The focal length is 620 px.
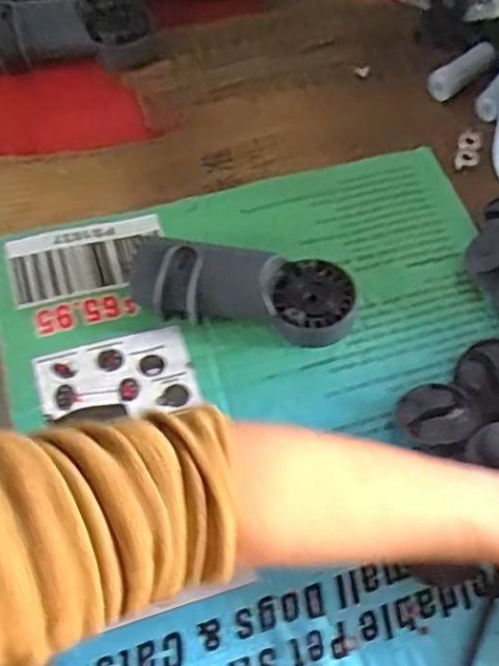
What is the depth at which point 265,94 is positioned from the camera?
24.48 inches

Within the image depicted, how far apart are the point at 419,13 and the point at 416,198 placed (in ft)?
0.868

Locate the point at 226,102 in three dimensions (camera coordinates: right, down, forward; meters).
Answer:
(-0.012, -0.199, 0.628)

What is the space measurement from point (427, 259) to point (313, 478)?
0.305 m

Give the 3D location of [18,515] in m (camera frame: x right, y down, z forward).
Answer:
(-0.073, 0.062, 0.212)

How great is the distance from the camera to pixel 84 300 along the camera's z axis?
0.511 m

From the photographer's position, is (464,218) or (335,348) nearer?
(335,348)

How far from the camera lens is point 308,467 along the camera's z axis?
10.50 inches

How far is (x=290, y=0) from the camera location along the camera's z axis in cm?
70.3

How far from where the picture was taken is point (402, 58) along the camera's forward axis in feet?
2.198

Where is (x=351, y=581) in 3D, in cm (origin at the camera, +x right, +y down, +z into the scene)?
(6.5, 15.9, 36.8)

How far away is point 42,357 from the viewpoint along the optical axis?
485 millimetres

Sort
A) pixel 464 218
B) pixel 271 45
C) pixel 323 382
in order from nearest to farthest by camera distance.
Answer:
pixel 323 382 → pixel 464 218 → pixel 271 45

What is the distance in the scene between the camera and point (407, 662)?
0.335 metres

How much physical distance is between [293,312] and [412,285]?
0.111 meters

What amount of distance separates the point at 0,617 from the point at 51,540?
2.8 centimetres

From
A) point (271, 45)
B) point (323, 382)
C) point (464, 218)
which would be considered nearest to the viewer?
point (323, 382)

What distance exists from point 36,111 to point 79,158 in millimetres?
79

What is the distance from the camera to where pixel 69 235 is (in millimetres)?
549

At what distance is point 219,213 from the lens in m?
0.564

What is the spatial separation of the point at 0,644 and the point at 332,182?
1.497ft

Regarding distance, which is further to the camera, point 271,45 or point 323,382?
point 271,45
